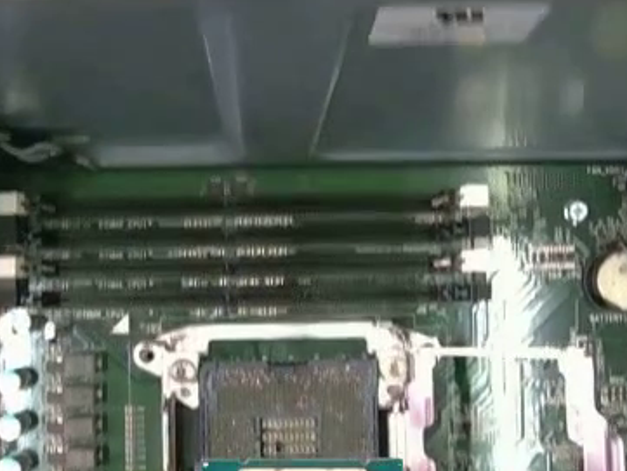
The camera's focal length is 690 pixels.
[request] I want to know how far point (344, 317) is from the camera. [centimetres] Round it. Don't use digits.
[reply] twenty-three centimetres
[request] How far from the camera would you say point (65, 273) is, in centimetres? Round it. Don't use digits.
[reply] twenty-two centimetres
[request] Does point (346, 457) lie beyond 9 centimetres of the camera? (yes/no)
[reply] yes
[request] Estimate depth: point (464, 298). [centimetres] Round it. Don't use digits.
[reply] twenty-three centimetres
[request] Determine whether point (19, 381) is located at a distance greater than 10 centimetres from the camera. (yes/no)
[reply] yes
[request] Could you estimate how far point (554, 219) is from the camera, in centimetres? Round it. Don't use digits.
[reply] twenty-four centimetres
[request] Quick check: how far is point (346, 457) from point (554, 219), in centimetres? Round it. Don't use digits.
[reply] eleven centimetres
